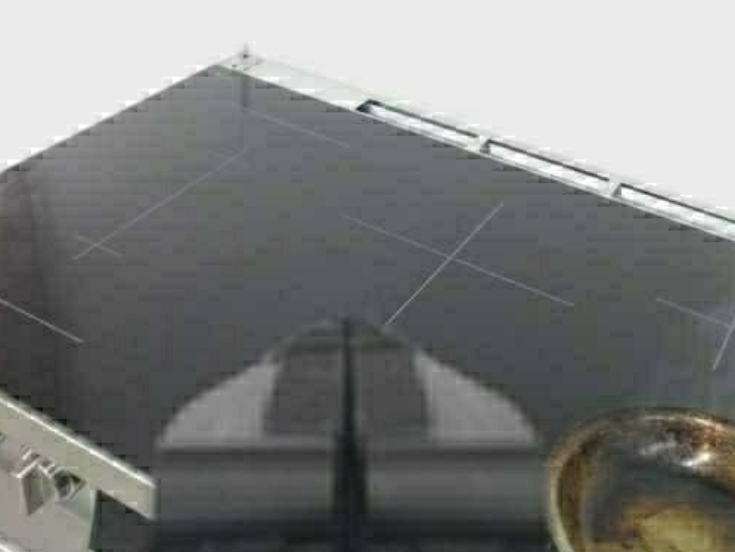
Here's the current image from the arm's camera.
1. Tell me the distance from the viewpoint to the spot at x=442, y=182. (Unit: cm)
89.4 centimetres.
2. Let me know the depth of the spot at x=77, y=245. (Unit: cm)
75.7 centimetres.
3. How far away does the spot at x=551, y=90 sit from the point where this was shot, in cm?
93.4 centimetres.
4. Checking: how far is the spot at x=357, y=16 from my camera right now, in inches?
39.5 inches.
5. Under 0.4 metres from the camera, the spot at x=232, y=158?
Nope.
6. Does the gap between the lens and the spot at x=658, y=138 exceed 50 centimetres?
Yep.
